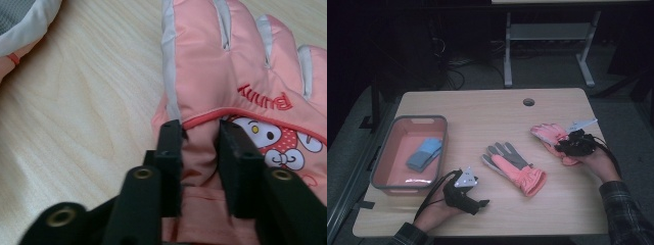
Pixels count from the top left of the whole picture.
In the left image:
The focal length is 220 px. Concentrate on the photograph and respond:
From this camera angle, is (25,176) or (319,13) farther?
(319,13)

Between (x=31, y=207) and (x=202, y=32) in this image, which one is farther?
(x=31, y=207)

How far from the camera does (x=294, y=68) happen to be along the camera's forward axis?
108 millimetres

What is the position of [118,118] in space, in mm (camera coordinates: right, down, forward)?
(-28, -3, 143)

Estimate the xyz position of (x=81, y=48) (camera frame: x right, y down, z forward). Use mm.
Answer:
(-60, -54, 166)

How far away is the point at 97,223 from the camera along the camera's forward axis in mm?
62

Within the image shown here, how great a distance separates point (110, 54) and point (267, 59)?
10.8 cm

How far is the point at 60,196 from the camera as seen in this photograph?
0.125 meters

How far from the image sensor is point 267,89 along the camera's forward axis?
0.328 ft

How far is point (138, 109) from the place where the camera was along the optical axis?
14.5 centimetres

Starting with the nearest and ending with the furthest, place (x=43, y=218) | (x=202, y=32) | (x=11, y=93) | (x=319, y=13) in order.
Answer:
(x=43, y=218)
(x=202, y=32)
(x=11, y=93)
(x=319, y=13)

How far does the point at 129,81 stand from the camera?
0.504 feet

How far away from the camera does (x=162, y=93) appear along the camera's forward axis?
149 millimetres

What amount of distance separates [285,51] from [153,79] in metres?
0.082

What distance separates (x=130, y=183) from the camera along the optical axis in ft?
0.214

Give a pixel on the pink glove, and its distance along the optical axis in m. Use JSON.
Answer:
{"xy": [246, 87], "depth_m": 0.097}

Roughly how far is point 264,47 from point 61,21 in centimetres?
15.2

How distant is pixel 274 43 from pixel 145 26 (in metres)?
0.099
